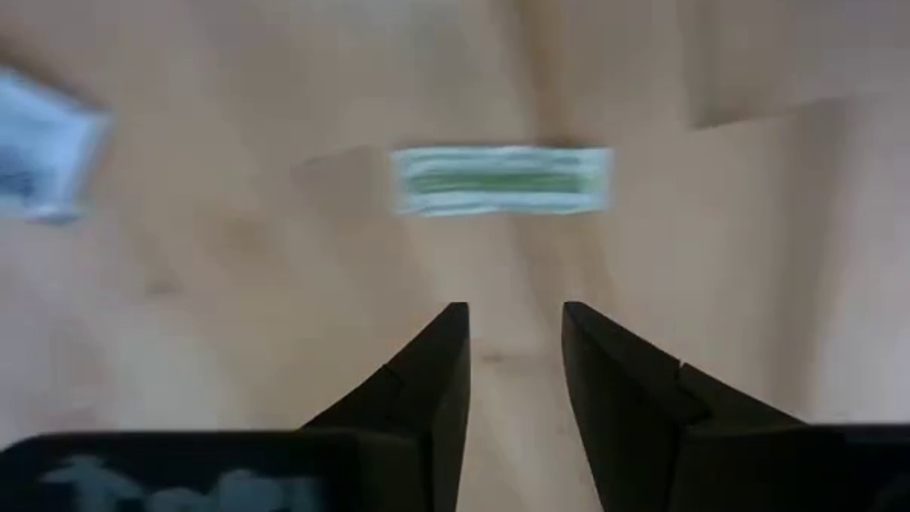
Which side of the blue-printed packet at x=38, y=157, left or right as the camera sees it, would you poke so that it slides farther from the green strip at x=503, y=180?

right

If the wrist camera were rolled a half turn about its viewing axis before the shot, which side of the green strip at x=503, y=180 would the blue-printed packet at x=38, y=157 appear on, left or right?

right

